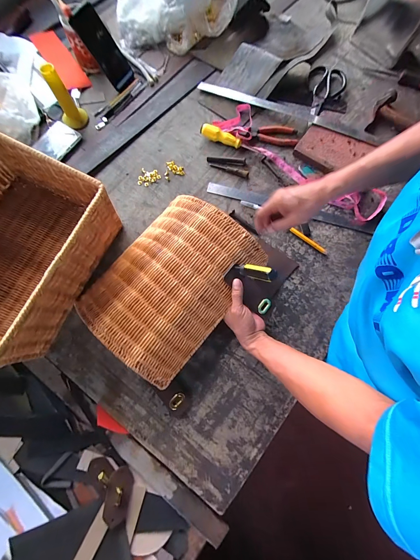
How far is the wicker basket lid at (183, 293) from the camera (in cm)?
48.9
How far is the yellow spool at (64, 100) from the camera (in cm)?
56.1
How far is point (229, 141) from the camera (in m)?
0.59
